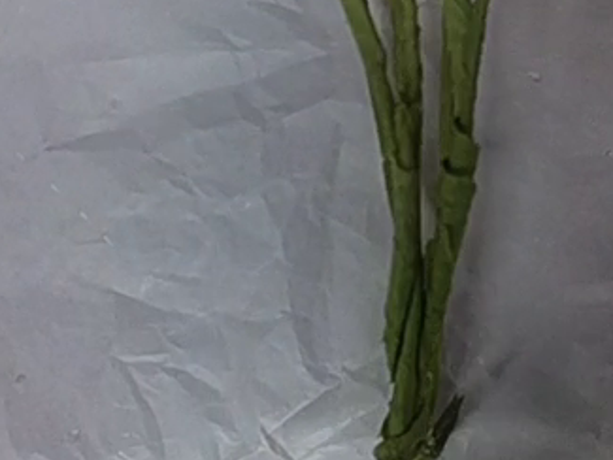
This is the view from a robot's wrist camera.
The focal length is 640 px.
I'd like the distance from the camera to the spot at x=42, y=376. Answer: 6.1 inches
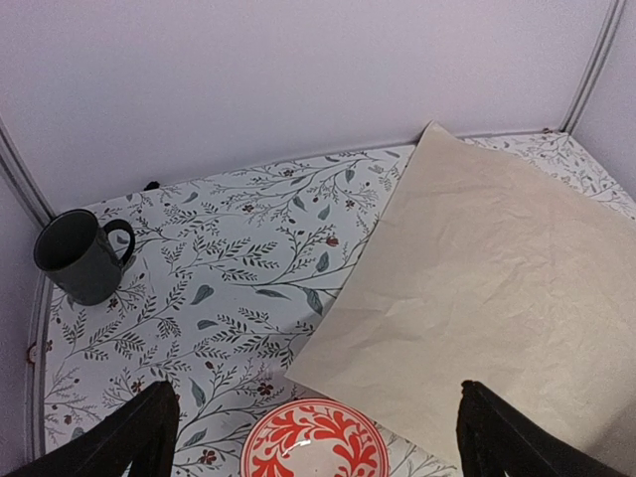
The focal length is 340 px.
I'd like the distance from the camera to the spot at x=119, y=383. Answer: 11.7 inches
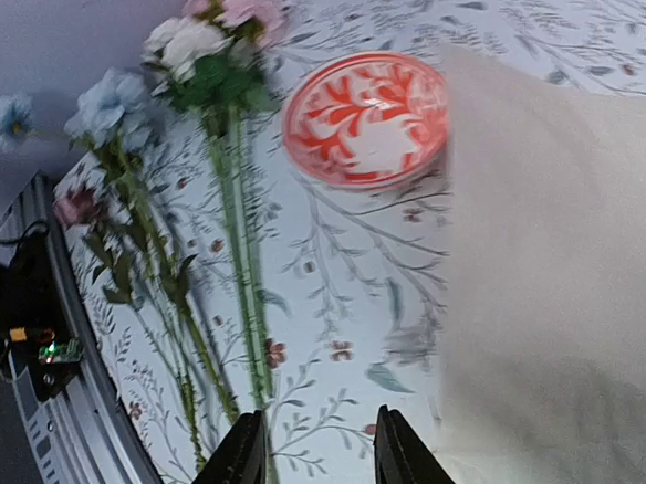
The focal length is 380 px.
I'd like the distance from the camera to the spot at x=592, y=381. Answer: 6.7 inches
